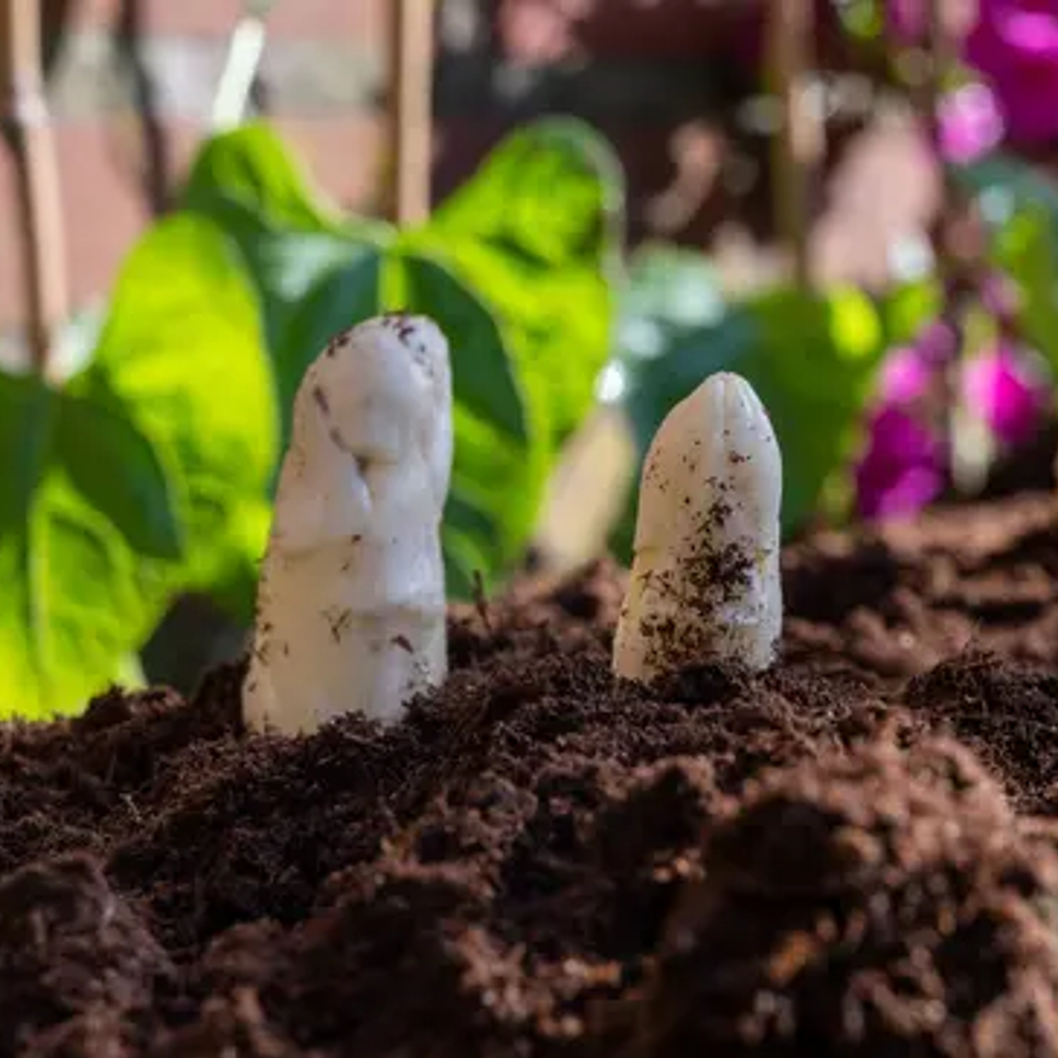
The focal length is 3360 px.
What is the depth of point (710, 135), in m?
0.673
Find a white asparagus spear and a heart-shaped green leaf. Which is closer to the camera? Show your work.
White asparagus spear: pixel (358, 536), depth ≈ 36.7 cm
Heart-shaped green leaf: pixel (193, 393), depth ≈ 48.4 cm
Compare the depths: 36.7 < 48.4
Closer to the camera: white asparagus spear
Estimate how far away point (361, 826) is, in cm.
33.9
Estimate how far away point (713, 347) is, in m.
0.548
